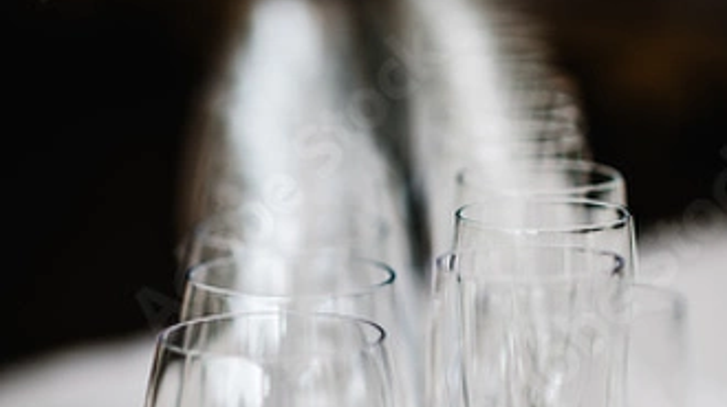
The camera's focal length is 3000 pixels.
Looking through the camera, the glass rim seen at column 250, row 320 is about 802 millimeters away.
The camera is separated from the spot at column 565, row 364 by 806 millimeters.
As for the spot at column 230, row 179 and the spot at column 186, row 392, the farther away is the spot at column 230, row 179.
The distance from the camera to the spot at column 560, row 170 is 1019 millimeters.
Measured point to point, the spot at column 230, row 179 and the glass rim seen at column 250, row 320 are 363 millimeters apart.
